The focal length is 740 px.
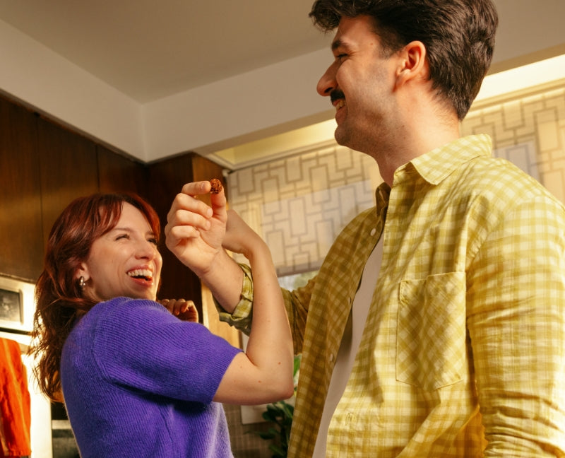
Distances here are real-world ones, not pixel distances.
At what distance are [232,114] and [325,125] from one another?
24.3 inches

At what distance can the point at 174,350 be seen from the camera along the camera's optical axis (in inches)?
53.6

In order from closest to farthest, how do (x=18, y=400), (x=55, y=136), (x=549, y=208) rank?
(x=549, y=208)
(x=18, y=400)
(x=55, y=136)

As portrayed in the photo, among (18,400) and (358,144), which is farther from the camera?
(18,400)

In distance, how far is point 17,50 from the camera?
364 cm

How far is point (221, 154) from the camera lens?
4.75m

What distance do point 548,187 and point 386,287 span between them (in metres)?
3.09

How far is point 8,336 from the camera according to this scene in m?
3.20

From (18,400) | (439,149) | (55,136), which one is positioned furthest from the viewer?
(55,136)

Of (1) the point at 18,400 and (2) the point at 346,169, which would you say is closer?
(1) the point at 18,400

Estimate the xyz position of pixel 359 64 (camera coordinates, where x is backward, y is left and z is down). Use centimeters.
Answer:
(-145, -15, -32)

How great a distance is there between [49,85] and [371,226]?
2.81 meters

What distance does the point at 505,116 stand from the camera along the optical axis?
13.6 feet

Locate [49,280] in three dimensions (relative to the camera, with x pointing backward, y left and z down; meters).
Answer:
(-1.71, 0.54, 0.12)

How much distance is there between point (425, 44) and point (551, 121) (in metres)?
2.88

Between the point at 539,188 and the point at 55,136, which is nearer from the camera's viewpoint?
the point at 539,188

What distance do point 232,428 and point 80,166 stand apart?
1858 millimetres

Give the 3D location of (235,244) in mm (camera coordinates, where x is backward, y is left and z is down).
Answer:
(-1597, 102, 33)

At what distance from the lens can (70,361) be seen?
1424 mm

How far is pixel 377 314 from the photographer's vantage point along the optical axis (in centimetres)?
117

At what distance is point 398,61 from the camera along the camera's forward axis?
55.9 inches

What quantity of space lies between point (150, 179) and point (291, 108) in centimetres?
103

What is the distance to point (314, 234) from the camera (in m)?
4.58
